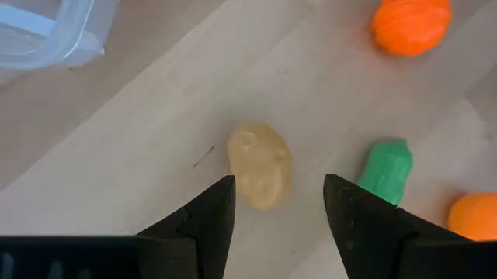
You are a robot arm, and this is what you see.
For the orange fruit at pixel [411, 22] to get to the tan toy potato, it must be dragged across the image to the left.
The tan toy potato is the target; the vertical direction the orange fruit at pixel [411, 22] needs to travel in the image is down.
